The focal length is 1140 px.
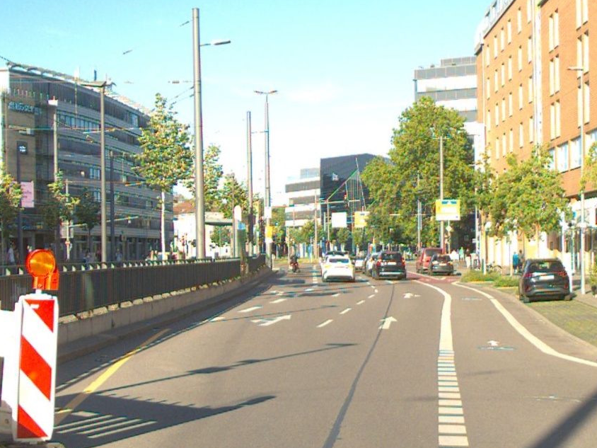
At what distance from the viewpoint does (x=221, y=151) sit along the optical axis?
48.3 m

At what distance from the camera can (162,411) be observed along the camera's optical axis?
11649mm

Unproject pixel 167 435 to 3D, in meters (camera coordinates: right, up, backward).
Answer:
(-1.15, -1.77, -10.04)

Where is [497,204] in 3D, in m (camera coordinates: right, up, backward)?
(9.98, 0.90, -56.96)

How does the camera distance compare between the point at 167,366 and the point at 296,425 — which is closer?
the point at 296,425

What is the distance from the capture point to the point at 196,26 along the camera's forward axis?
136ft

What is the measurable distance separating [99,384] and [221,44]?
2849 centimetres

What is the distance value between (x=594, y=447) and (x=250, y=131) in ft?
206

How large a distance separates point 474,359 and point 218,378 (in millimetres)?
5431

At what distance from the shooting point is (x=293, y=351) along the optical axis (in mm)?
19887

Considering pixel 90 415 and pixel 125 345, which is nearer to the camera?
pixel 90 415

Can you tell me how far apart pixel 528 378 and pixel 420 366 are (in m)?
2.18

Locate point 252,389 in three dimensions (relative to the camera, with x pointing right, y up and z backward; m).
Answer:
(-0.55, -1.89, -13.63)

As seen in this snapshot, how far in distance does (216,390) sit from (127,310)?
11404 millimetres

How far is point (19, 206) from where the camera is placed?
2217 inches

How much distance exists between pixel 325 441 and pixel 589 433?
102 inches

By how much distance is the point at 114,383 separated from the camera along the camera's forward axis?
47.3 feet

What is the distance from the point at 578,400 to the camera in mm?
12866

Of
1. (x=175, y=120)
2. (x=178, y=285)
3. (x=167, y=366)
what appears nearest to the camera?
(x=167, y=366)

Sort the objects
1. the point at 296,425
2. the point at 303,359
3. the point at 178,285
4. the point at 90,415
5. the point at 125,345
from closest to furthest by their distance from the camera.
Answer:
the point at 296,425 < the point at 90,415 < the point at 303,359 < the point at 125,345 < the point at 178,285

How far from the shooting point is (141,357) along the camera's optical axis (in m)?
18.5

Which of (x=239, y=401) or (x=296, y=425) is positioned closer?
(x=296, y=425)

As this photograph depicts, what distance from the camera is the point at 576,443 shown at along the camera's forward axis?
9654mm
